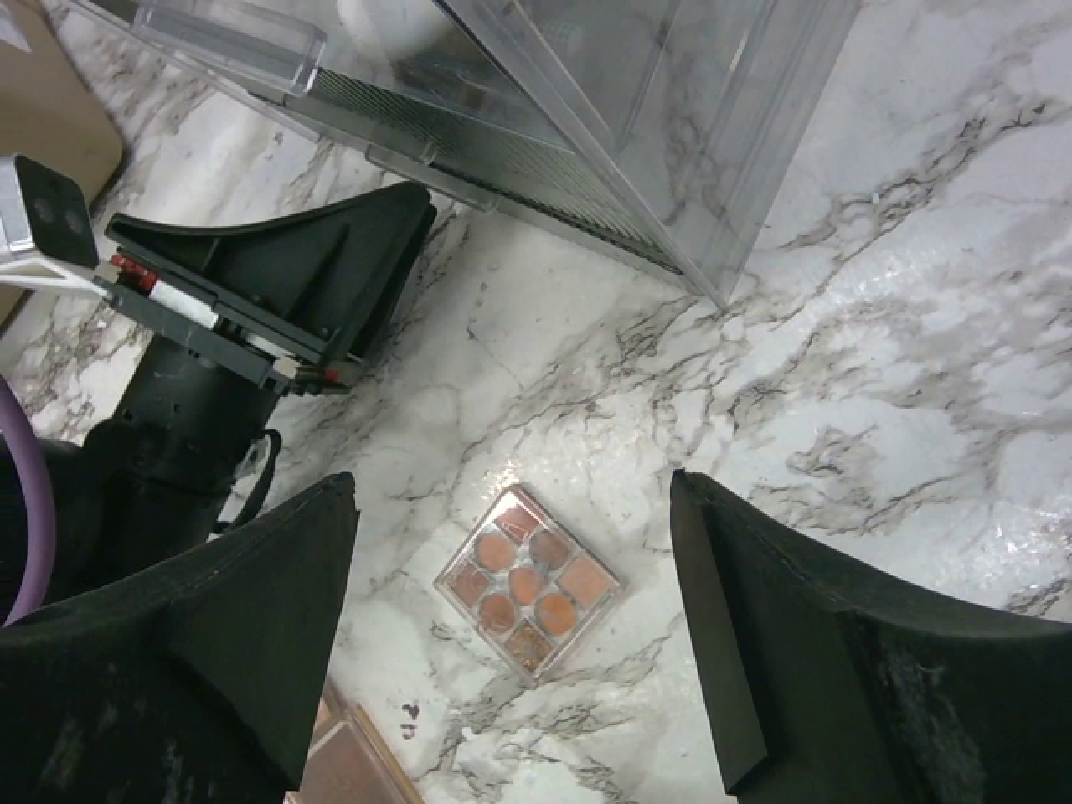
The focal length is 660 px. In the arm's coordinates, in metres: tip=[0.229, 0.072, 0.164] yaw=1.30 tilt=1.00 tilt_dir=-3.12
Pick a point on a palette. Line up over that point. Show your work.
Palette: at (530, 587)
Going straight down, the gripper lands at: (675, 470)
Gap right in the picture ≈ -0.070 m
Gap up in the picture ≈ -0.055 m
Picture right, in the arm's axes = (cos(yaw), sin(yaw)) = (cos(1.30), sin(1.30)) = (0.267, 0.964)
Picture up, in the arm's axes = (-sin(yaw), cos(yaw)) = (-0.964, 0.267)
Move = gap right × picture right + gap up × picture up = -0.070 × (0.267, 0.964) + (-0.055) × (-0.964, 0.267) = (0.034, -0.082) m
New position = tip + move = (0.229, 0.072) + (0.034, -0.082) = (0.263, -0.010) m
Length of the move = √(0.034² + (-0.082)²) = 0.089 m
Lined up already (within 0.02 m)? 0.089 ≥ 0.02, so no
